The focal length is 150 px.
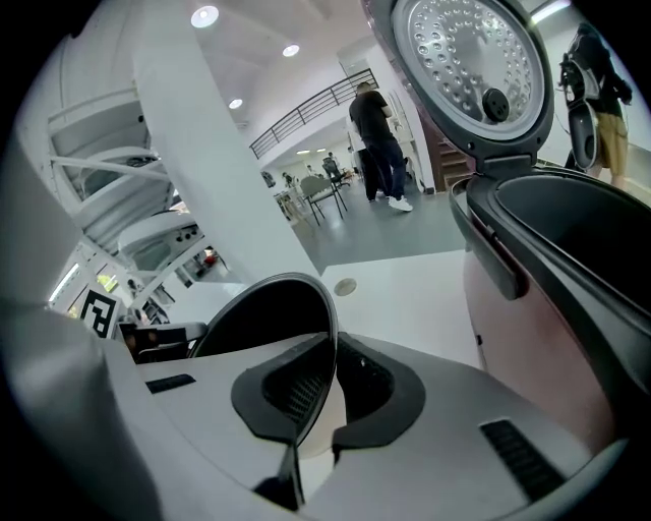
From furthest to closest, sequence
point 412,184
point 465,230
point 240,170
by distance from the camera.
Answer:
point 412,184, point 240,170, point 465,230

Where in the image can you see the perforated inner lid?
[467, 72]

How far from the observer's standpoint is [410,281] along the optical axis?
11.73 inches

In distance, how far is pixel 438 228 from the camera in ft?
4.130

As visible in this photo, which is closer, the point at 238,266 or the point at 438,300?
the point at 438,300

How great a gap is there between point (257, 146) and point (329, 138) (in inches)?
124.42

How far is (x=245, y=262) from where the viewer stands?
0.506 meters

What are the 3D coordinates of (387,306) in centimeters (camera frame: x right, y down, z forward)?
(10.3, 9.3, 27.8)

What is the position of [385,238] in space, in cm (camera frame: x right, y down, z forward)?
(53.5, -20.5, 152.6)

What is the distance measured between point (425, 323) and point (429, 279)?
99 millimetres

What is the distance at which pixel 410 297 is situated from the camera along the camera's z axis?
0.269 m

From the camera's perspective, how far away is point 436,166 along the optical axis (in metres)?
1.533

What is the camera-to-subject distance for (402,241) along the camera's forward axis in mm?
1373

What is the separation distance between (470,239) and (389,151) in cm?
183.7

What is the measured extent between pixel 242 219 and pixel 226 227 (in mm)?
66

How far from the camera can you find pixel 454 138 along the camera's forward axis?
0.400 ft

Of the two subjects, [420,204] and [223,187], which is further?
[420,204]

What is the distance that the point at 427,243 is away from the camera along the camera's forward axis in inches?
47.03
